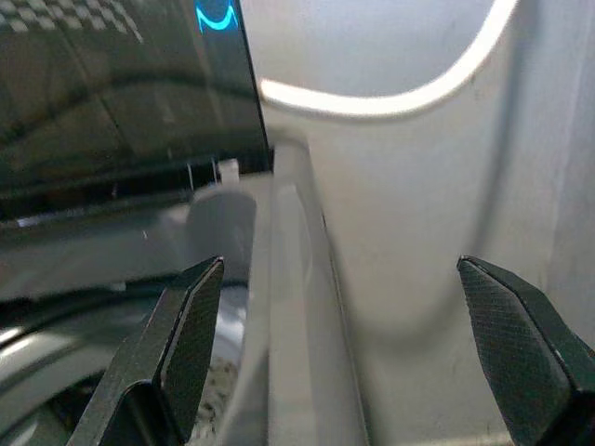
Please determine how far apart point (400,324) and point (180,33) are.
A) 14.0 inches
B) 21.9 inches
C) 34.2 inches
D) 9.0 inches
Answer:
B
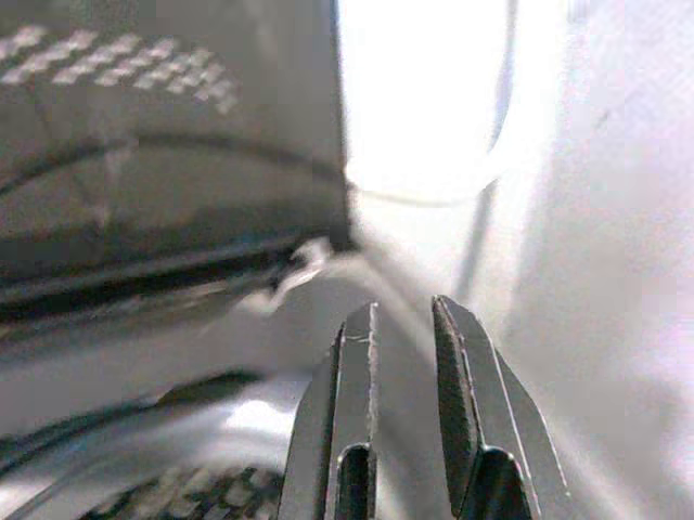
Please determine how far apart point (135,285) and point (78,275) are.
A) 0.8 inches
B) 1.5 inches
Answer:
B
